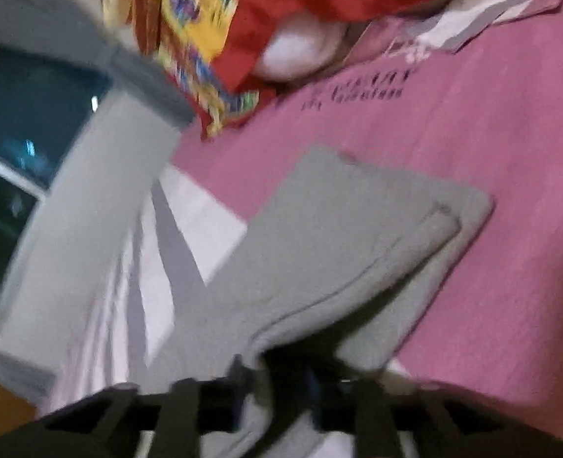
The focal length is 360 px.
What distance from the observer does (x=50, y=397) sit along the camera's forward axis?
44.54 inches

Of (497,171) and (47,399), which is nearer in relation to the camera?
(497,171)

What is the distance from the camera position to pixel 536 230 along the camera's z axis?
0.098 metres

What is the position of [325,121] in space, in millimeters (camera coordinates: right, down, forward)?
(36, -91, 300)

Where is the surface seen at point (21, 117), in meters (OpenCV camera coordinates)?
(-1.468, -0.695, 1.677)

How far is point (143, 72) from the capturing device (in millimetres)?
1741

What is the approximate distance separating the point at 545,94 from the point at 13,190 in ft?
7.576

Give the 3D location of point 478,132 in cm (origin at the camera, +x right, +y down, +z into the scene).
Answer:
(8.8, -4.6, 14.7)

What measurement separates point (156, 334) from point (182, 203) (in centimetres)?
28.0

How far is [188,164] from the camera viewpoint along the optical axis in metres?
0.814

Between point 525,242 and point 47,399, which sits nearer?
point 525,242

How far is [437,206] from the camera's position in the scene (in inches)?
5.21

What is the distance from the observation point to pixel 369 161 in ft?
0.674

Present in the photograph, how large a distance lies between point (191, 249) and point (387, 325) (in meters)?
0.305

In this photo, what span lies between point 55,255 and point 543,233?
222.1cm

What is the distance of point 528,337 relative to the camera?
8.2 centimetres

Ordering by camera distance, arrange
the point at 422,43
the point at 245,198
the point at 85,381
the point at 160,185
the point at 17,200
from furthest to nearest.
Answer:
the point at 17,200, the point at 160,185, the point at 85,381, the point at 245,198, the point at 422,43

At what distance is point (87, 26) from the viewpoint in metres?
1.589

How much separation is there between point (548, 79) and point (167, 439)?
0.190m

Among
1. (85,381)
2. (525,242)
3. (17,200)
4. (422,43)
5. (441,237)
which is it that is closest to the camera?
(525,242)

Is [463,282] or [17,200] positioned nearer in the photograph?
[463,282]

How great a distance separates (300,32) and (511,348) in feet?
1.102

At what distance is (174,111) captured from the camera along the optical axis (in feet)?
6.021
